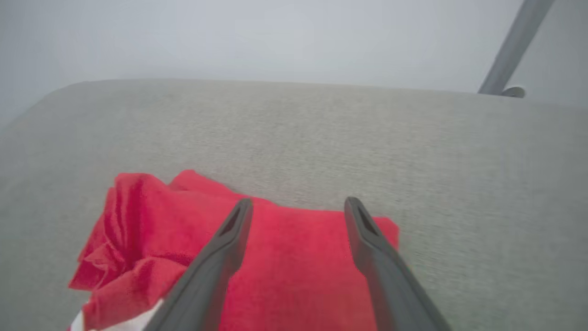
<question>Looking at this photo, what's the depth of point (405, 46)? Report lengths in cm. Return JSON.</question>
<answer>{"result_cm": 44.6}</answer>
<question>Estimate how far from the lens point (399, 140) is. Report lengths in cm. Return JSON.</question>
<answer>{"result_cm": 25.8}</answer>
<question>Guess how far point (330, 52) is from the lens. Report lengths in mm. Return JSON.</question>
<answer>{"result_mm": 490}</answer>
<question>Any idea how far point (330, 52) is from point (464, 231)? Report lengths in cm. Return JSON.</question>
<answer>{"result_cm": 43.3}</answer>
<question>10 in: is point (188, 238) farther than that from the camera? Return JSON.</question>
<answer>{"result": false}</answer>
